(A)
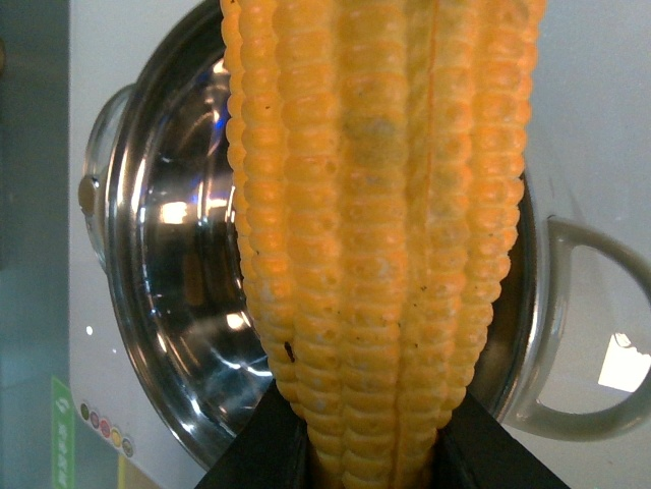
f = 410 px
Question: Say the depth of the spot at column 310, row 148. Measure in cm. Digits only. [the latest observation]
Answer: 6

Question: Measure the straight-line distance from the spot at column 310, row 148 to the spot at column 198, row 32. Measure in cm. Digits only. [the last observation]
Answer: 15

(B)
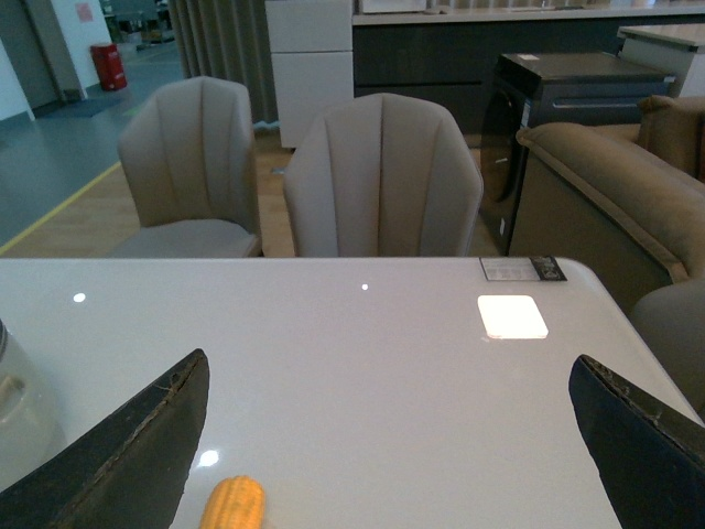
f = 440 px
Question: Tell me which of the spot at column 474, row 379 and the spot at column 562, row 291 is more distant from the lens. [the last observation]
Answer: spot at column 562, row 291

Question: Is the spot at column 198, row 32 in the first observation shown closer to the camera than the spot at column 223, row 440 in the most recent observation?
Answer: yes

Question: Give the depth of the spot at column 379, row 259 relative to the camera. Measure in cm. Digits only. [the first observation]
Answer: 6

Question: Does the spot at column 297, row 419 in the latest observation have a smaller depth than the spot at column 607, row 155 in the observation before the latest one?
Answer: no

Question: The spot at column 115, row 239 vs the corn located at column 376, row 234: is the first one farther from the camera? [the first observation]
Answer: yes

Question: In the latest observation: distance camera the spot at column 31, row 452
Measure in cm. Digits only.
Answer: 43

